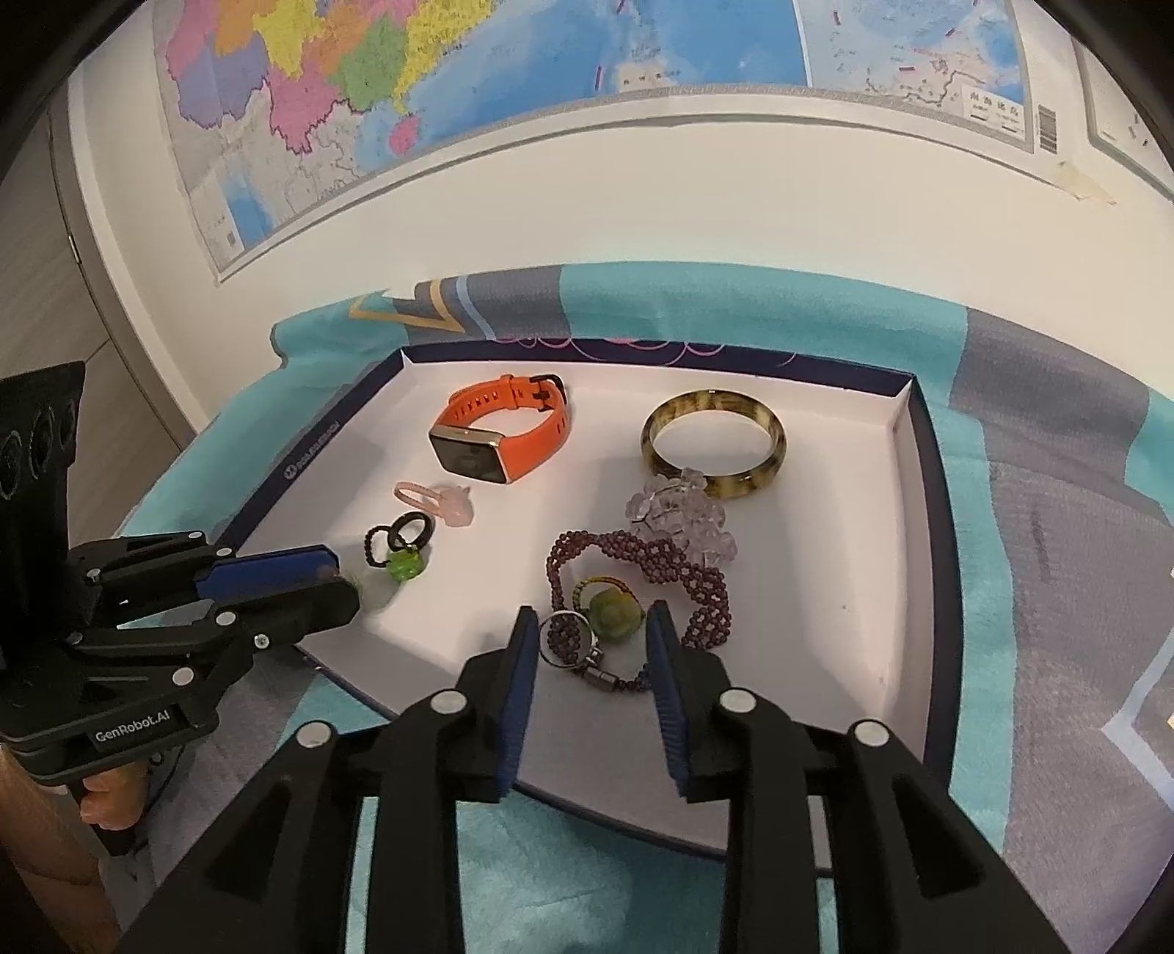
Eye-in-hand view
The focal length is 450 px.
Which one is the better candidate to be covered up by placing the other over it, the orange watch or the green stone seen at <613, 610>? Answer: the green stone
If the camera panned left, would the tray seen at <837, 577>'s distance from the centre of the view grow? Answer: yes
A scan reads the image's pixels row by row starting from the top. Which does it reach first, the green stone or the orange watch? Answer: the orange watch
